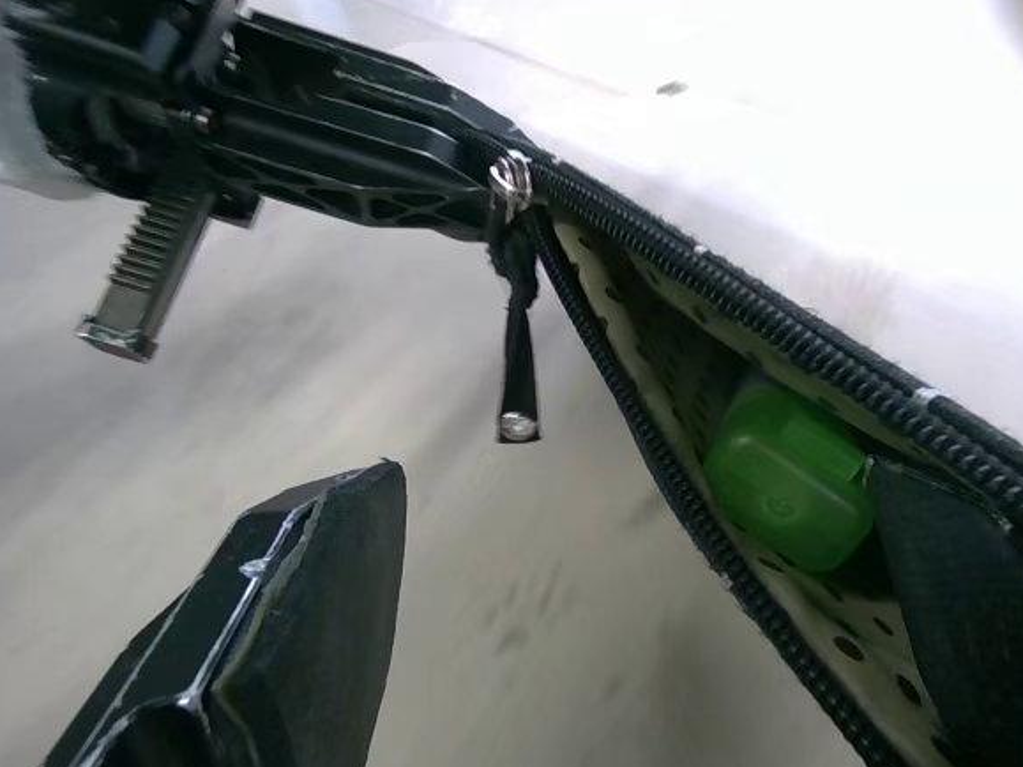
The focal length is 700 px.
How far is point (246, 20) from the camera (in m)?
0.142
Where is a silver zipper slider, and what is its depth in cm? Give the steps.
Location: (509, 179)
Opposite edges: (507, 151), (514, 214)
Size in the image = sqrt((514 - 507)**2 + (214 - 151)**2) = 63 px
Real size ~ 1.1 cm
Depth = focal length * real size / size in the image = 700 * 1.1 / 63 = 12.2 cm
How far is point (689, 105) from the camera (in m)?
0.296
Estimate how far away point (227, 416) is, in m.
0.231
